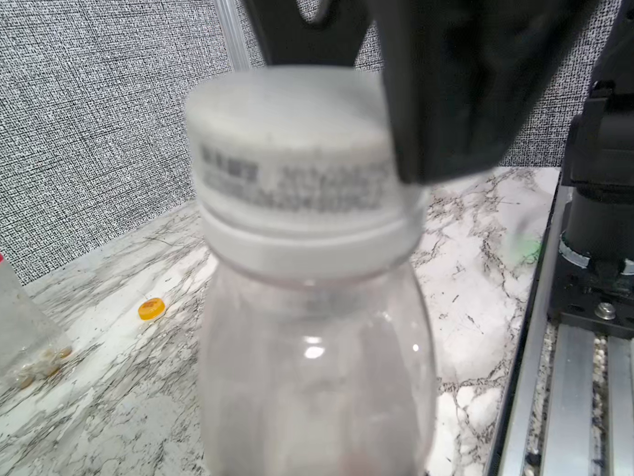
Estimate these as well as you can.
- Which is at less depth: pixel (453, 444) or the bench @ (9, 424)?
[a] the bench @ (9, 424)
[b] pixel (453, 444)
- [b] pixel (453, 444)
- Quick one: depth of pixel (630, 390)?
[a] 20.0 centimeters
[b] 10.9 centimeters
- [a] 20.0 centimeters
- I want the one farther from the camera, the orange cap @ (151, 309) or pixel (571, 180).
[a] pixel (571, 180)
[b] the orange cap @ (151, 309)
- [b] the orange cap @ (151, 309)
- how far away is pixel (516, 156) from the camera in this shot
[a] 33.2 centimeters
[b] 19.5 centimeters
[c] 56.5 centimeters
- [c] 56.5 centimeters
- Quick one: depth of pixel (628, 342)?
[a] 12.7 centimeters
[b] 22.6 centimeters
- [b] 22.6 centimeters
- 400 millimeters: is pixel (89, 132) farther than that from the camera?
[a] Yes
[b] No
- [a] Yes
